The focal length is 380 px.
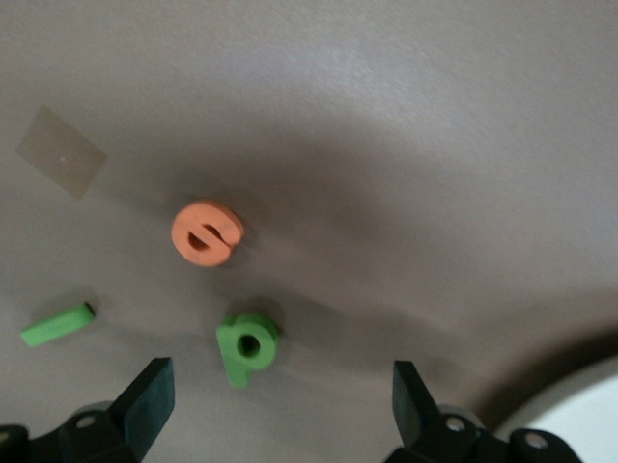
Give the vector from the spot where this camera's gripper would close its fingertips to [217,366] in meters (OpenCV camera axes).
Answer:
(-0.033, 0.002, 0.010)

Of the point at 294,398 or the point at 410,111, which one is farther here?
the point at 294,398

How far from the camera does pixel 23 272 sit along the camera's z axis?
0.163 metres

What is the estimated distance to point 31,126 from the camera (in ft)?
0.473

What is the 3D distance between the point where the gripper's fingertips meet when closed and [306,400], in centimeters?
2.6

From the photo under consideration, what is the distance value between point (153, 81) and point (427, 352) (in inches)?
6.24

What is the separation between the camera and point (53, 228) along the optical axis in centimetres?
15.6

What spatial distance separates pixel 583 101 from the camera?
5.30 inches

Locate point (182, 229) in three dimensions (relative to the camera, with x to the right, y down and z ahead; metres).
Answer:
(-0.051, -0.002, 0.146)

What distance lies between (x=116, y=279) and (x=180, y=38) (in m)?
0.102

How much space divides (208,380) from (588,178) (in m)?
0.183

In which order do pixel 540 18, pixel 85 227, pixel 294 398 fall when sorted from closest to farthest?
pixel 540 18, pixel 85 227, pixel 294 398

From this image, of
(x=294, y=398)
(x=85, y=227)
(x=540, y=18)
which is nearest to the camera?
(x=540, y=18)

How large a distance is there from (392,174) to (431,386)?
0.100 m

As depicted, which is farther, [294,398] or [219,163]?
[294,398]

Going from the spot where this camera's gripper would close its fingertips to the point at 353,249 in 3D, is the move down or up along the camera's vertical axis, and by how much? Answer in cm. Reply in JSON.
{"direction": "up", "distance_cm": 5.3}

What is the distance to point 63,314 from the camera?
160 millimetres

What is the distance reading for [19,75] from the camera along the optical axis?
139 mm

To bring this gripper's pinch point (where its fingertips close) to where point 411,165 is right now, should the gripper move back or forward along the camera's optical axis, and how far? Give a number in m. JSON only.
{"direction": "back", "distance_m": 0.020}

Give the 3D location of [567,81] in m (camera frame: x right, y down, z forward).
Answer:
(0.092, -0.055, 0.133)

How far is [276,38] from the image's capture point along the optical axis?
0.132 metres

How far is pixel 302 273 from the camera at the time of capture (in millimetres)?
158

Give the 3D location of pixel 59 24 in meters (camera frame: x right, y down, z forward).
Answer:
(-0.091, -0.075, 0.133)

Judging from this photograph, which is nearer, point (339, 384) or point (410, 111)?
point (410, 111)

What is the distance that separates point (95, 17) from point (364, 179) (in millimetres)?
114

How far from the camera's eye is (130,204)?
152 millimetres

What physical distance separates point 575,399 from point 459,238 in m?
0.073
